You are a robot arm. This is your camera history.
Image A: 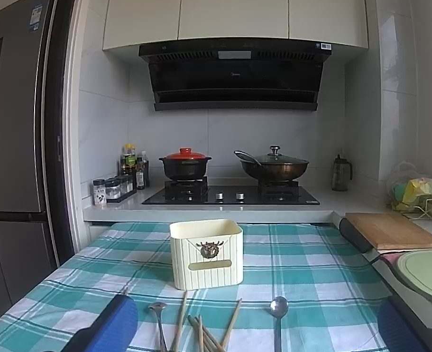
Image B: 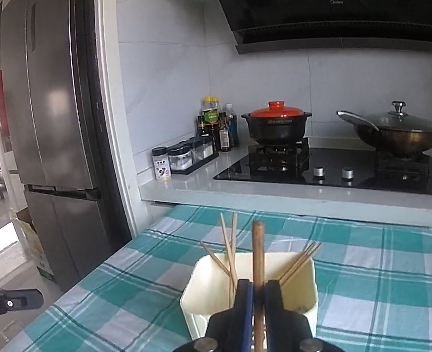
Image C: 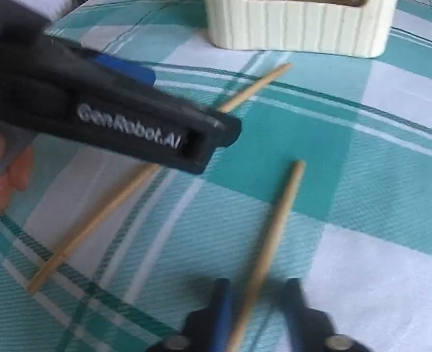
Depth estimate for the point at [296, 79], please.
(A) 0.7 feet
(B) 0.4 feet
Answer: (A) 0.7 feet
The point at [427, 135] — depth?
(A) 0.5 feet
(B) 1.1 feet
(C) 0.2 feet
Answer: (A) 0.5 feet
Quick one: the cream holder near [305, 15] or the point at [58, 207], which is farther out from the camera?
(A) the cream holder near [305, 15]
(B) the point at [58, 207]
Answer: (A) the cream holder near [305, 15]
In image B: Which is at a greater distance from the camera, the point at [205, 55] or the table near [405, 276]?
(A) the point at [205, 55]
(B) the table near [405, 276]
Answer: (A) the point at [205, 55]
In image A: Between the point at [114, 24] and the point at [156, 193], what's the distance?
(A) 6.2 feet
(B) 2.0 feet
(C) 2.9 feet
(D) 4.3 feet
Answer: (C) 2.9 feet
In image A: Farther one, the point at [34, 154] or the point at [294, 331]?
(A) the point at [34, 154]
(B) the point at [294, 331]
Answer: (A) the point at [34, 154]
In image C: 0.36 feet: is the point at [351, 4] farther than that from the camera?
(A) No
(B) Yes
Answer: (B) Yes
